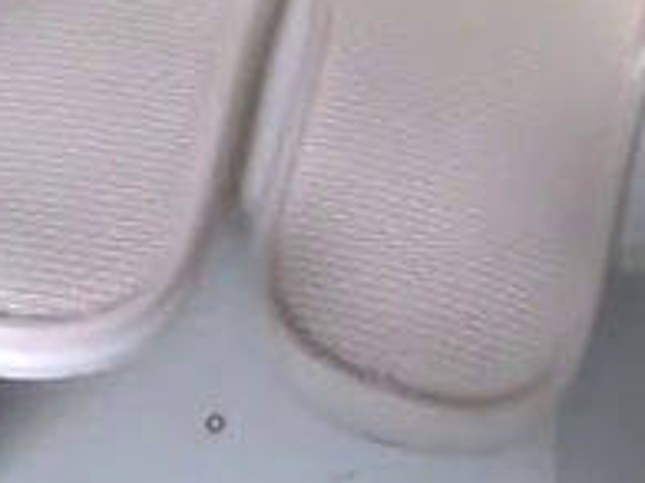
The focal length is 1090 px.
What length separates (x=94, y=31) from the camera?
9.48 inches

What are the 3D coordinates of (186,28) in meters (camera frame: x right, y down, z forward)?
(-0.031, -0.049, 0.242)

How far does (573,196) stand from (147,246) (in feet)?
0.289

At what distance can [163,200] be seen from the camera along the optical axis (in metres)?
0.218

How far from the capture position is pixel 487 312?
20.9 cm

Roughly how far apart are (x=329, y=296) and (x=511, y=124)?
58mm

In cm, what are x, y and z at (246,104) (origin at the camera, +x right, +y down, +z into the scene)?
(-1.7, -3.1, 23.8)

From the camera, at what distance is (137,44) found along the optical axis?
0.239 meters

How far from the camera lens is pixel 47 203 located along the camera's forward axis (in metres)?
0.216

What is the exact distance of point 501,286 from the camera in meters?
0.212

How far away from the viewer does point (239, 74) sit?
236 mm

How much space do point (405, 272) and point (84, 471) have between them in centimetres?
26.4

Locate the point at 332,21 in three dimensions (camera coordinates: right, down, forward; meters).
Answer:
(0.002, -0.050, 0.244)

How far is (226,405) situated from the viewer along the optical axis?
0.444m

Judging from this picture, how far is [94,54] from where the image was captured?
0.237m
